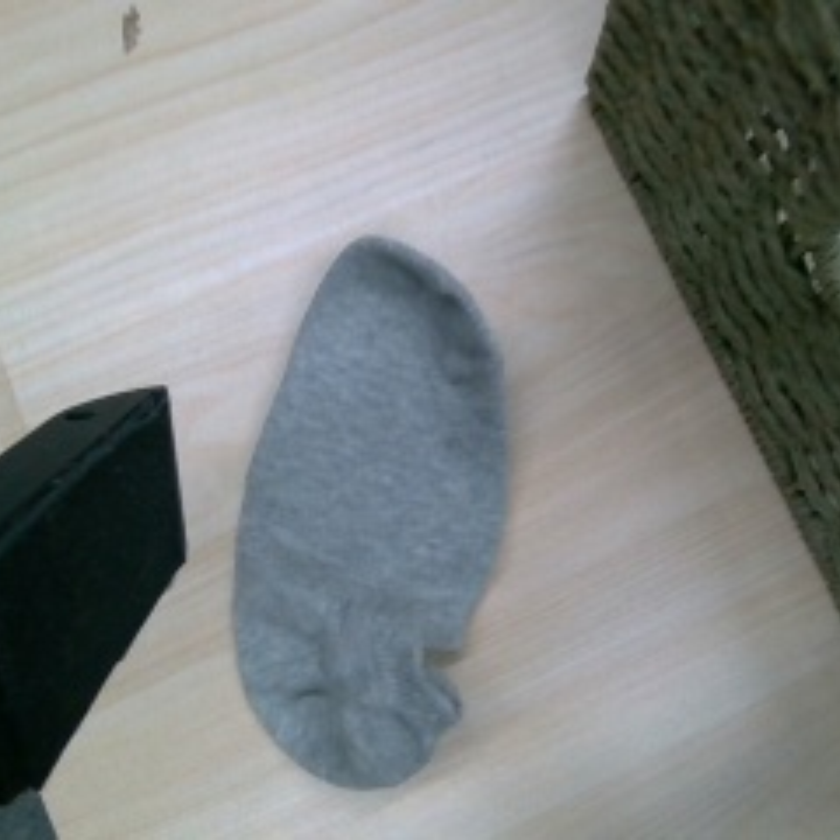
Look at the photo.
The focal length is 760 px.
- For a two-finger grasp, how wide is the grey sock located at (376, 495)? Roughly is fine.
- 76 mm.
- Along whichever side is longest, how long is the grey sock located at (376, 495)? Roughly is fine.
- 148 mm.
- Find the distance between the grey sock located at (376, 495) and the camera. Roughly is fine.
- 229 mm.
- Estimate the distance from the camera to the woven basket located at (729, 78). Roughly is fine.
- 171 mm.
